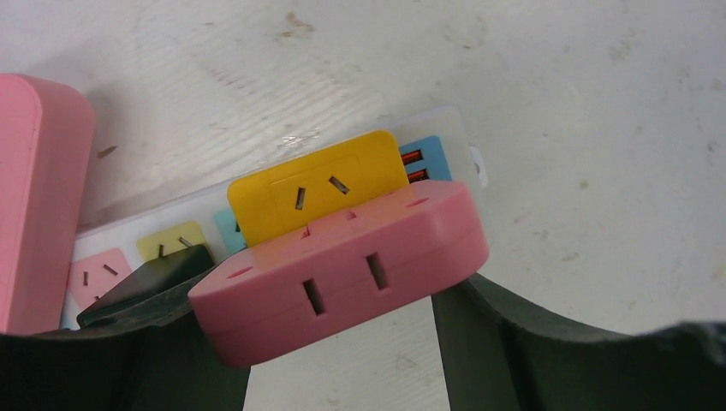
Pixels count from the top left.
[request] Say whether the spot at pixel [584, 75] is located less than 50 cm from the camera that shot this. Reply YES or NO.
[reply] YES
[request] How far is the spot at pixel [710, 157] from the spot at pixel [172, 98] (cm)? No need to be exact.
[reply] approximately 31 cm
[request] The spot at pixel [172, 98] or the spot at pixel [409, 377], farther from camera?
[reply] the spot at pixel [409, 377]
